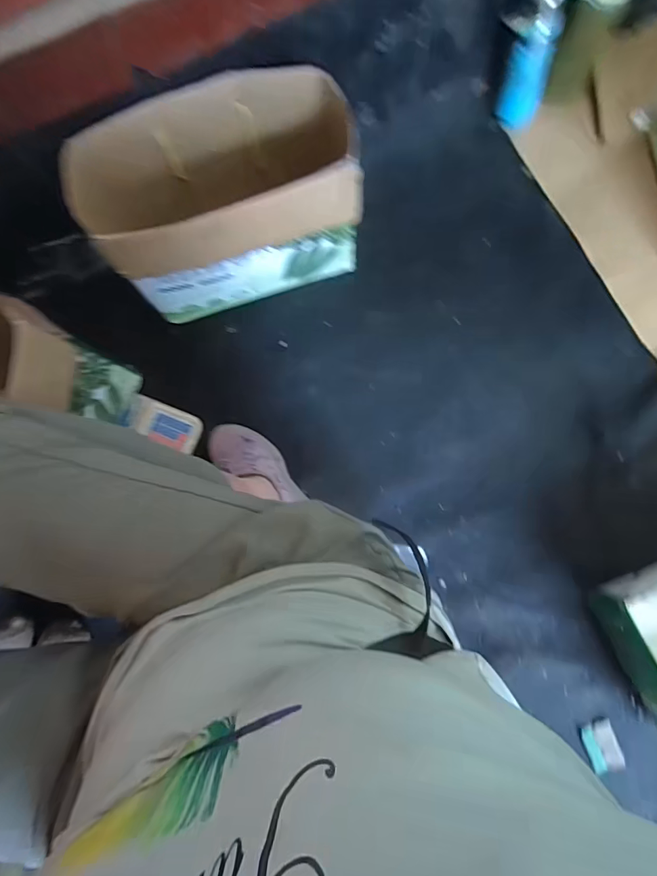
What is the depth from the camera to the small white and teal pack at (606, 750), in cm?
69.7
